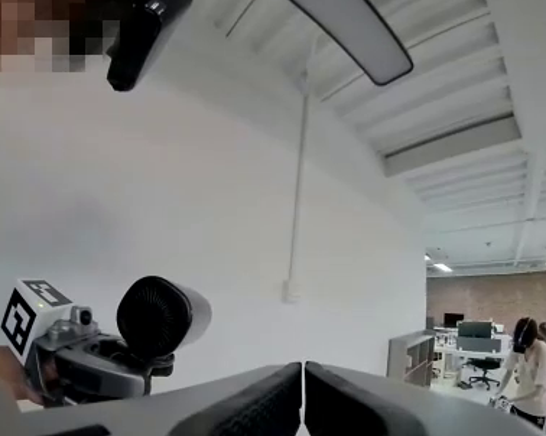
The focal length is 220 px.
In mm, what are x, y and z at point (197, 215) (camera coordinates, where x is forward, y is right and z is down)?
(801, -278, -12)

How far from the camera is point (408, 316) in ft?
5.32

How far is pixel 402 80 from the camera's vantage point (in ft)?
3.71

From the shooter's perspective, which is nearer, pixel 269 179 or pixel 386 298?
pixel 269 179

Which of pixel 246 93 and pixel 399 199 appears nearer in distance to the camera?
pixel 246 93

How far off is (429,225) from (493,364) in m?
2.96

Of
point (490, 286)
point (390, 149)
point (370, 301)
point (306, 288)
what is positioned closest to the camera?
point (306, 288)

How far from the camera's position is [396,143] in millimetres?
1662

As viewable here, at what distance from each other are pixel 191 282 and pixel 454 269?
628.0cm

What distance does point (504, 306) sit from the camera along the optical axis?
11.024 feet

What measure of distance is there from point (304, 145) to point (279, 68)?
53.0 cm

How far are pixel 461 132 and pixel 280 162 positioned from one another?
145.2 centimetres

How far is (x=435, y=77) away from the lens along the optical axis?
1.03 m

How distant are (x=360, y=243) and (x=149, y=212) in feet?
3.95

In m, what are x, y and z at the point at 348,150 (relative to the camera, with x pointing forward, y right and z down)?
(1.507, 0.532, -0.498)

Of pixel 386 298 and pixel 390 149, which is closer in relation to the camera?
pixel 386 298

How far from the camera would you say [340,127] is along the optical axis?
1507 millimetres

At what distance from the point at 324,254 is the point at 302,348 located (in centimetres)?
50.2

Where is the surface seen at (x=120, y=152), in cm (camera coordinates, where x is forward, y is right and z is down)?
(68.7, -51.8, -23.5)

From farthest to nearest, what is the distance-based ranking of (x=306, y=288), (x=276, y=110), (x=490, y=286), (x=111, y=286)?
(x=490, y=286) → (x=276, y=110) → (x=306, y=288) → (x=111, y=286)

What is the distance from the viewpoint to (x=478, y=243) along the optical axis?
3140 mm

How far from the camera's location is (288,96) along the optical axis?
1249mm

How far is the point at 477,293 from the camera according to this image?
4.06m
